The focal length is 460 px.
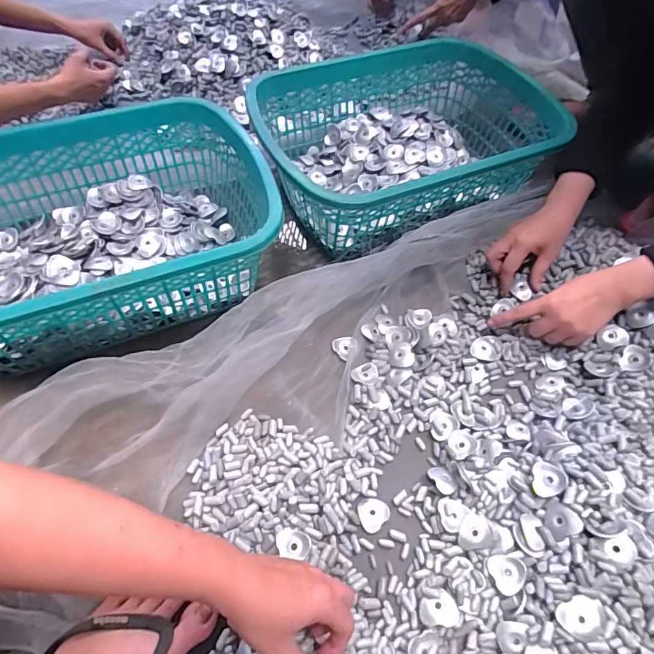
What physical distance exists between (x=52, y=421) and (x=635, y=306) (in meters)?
0.728

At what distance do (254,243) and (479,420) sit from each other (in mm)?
348

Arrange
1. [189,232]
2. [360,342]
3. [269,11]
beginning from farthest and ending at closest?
[269,11], [189,232], [360,342]

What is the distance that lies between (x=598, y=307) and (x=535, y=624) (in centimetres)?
35.8

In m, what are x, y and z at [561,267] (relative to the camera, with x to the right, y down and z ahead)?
(0.338, -0.085, 0.656)

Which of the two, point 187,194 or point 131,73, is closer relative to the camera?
point 187,194

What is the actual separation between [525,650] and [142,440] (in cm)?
44.4

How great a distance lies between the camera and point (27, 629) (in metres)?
0.421

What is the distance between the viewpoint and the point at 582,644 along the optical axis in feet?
1.348

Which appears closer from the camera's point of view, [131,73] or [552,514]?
[552,514]

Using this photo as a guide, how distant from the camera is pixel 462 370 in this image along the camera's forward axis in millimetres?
609

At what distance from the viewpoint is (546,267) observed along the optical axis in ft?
2.100

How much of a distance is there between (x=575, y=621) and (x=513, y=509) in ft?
0.352

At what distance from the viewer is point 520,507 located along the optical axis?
490mm

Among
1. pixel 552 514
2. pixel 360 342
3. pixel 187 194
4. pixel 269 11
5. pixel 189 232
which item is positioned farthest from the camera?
pixel 269 11

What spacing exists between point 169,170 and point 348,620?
684 millimetres

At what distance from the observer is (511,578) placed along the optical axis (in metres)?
0.454

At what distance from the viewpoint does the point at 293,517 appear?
1.570 ft

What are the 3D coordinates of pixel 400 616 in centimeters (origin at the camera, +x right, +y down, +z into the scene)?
(7.3, 28.8, 45.3)

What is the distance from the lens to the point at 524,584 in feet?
1.470

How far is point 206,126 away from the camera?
2.285 ft

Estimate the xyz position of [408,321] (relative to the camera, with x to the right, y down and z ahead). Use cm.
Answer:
(11.5, -0.8, 64.4)

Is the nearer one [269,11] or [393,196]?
[393,196]
